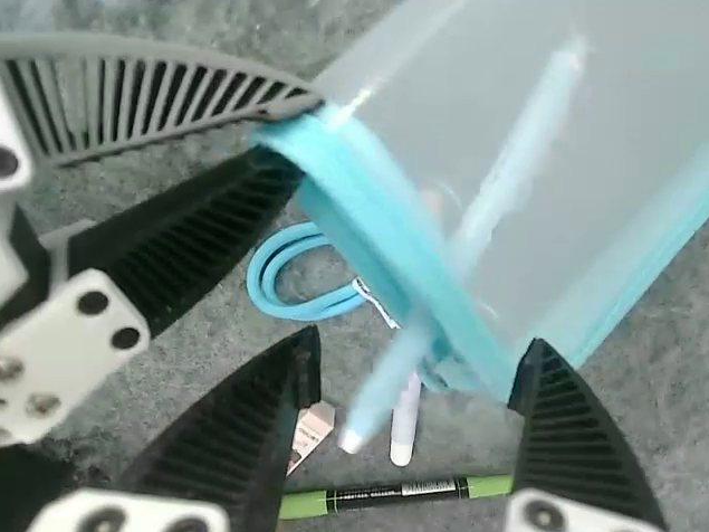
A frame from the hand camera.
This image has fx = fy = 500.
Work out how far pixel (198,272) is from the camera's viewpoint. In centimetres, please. 11.8 cm
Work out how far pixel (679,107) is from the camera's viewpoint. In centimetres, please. 20.7 cm
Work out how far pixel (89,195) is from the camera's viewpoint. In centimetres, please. 22.1 cm
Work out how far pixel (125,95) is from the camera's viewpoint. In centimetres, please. 9.9 cm
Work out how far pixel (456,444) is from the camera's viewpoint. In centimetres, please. 26.6 cm
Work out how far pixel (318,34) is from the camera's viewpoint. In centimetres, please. 20.0 cm
